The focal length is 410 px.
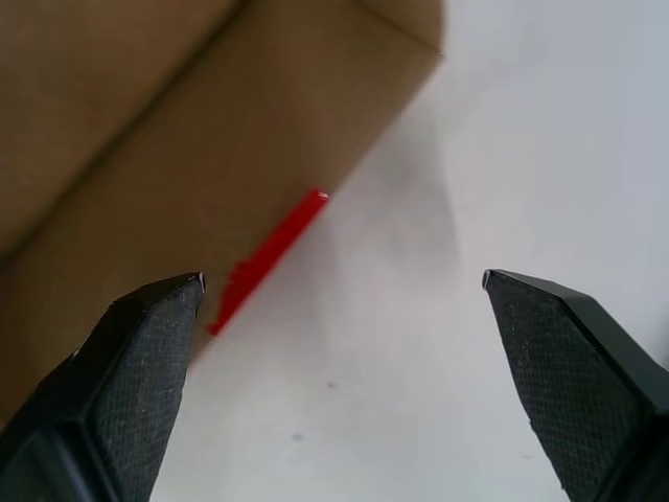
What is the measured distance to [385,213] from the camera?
5.01 inches

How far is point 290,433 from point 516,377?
6.7 centimetres

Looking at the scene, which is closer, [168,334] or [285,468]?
[168,334]

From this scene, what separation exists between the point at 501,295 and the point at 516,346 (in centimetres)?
1.3

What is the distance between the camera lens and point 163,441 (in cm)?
7.5

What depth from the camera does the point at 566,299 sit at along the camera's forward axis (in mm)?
74

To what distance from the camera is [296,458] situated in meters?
0.12

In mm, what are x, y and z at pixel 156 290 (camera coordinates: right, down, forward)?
(-35, 9, 85)

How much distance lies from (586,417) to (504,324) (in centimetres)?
3.0

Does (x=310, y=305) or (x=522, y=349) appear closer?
(x=522, y=349)

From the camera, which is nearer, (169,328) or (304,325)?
(169,328)

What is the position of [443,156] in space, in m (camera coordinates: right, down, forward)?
(0.037, -0.029, 0.129)

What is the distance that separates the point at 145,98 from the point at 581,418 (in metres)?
0.14

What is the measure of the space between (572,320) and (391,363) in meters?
0.07

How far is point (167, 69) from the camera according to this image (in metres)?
0.12

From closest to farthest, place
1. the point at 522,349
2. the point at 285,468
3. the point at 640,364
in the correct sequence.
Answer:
1. the point at 640,364
2. the point at 522,349
3. the point at 285,468

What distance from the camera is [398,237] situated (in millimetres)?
128

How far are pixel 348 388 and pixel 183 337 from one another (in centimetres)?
5.9

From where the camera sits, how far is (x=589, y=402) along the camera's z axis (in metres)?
0.07

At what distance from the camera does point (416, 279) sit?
0.421 ft

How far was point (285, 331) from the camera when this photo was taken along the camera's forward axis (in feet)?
0.40

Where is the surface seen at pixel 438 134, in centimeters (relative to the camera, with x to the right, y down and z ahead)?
(3.5, -3.6, 12.9)

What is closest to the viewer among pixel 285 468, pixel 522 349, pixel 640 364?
pixel 640 364
